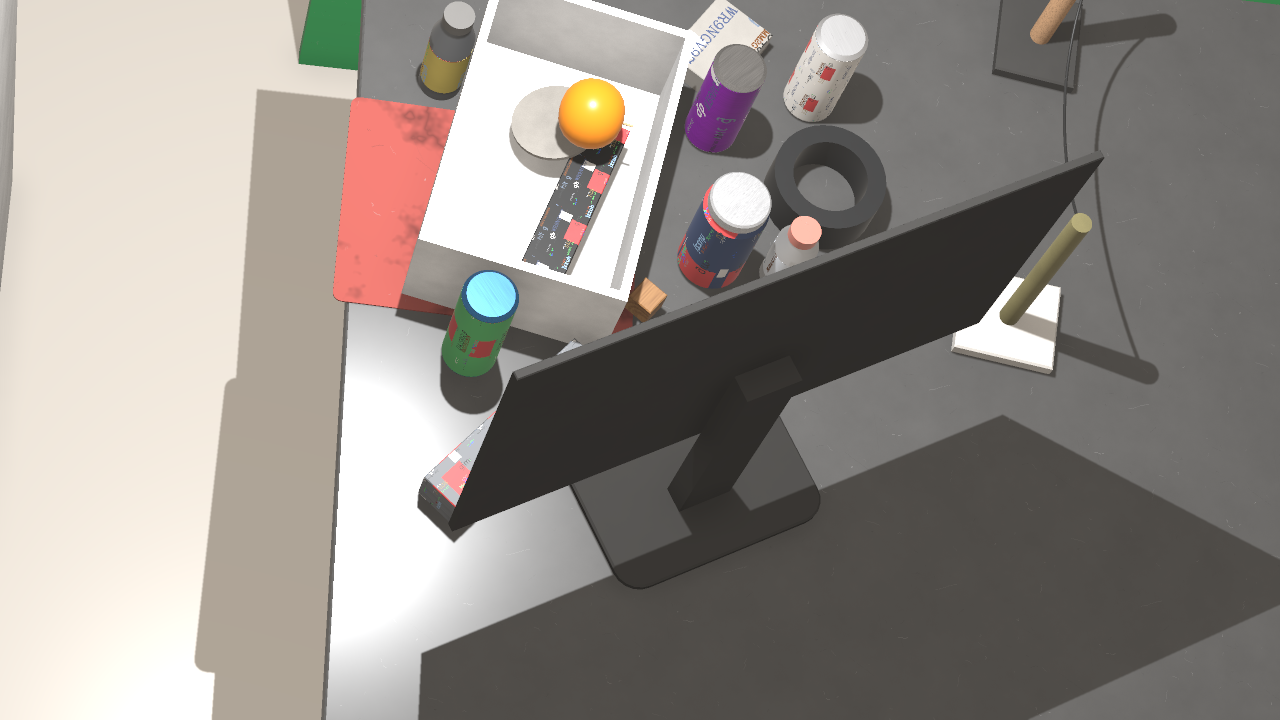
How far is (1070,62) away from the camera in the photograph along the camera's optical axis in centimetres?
301.8

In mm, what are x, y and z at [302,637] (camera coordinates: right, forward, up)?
(-394, 3397, -324)

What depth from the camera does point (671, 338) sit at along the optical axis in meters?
2.315

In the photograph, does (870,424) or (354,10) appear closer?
(870,424)

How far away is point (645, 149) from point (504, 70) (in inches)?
6.31

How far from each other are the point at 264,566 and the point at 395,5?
0.818 m

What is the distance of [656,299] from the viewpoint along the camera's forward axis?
2793mm

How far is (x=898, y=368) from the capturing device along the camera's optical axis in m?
2.851

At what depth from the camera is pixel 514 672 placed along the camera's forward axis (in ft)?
8.678

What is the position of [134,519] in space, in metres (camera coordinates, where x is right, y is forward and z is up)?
(-0.592, 3.411, -0.187)

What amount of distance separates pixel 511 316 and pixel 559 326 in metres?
0.121

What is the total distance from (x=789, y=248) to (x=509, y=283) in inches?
11.69

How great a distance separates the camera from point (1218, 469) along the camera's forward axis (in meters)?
2.880

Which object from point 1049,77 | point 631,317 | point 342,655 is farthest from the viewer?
point 1049,77

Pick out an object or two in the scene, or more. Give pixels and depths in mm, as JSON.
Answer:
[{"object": "coaster", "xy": [542, 125], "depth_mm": 2835}, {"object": "can", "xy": [825, 67], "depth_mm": 2841}]

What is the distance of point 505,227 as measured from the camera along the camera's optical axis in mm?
2818

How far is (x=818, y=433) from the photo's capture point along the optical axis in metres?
2.805

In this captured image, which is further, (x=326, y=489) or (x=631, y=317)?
(x=326, y=489)
